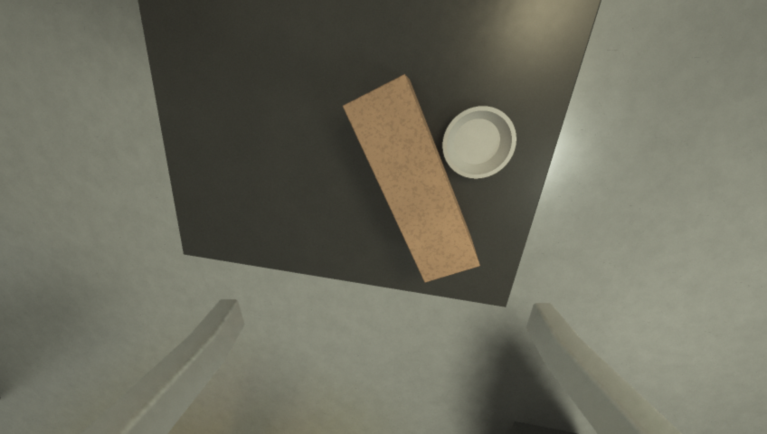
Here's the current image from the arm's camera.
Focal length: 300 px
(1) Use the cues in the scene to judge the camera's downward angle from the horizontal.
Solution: 67 deg
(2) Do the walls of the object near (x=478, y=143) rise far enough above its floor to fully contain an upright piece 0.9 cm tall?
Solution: Yes
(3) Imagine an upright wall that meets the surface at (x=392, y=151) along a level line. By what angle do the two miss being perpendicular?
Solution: 0 deg
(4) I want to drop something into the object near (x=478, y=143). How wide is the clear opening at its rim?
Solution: 7.5 cm
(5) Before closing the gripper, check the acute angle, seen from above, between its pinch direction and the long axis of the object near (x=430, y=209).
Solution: 65 deg
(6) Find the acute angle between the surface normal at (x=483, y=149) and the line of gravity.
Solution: 0 deg
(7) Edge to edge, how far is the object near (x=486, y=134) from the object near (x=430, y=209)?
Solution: 0.6 cm
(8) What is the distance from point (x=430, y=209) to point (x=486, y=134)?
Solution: 12.4 cm
